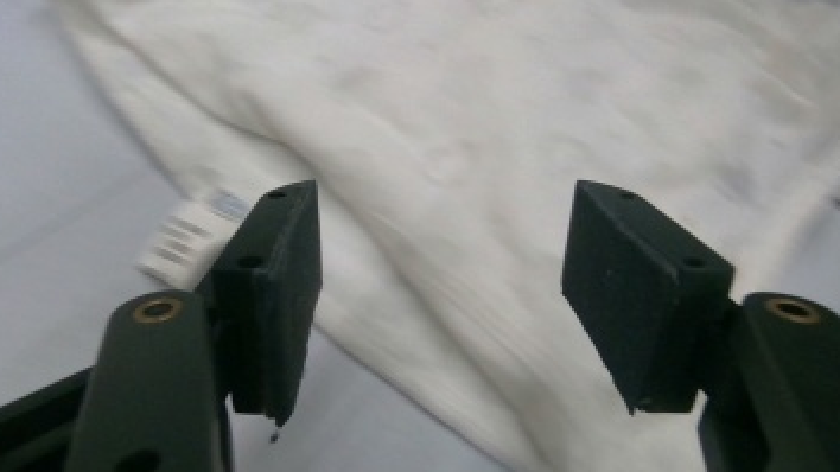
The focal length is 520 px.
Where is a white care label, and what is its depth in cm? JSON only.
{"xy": [198, 228], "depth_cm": 14.5}
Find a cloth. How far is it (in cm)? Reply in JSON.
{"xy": [442, 98], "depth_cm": 18.3}
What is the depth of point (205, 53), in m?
0.171
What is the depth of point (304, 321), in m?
0.098
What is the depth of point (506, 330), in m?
0.154
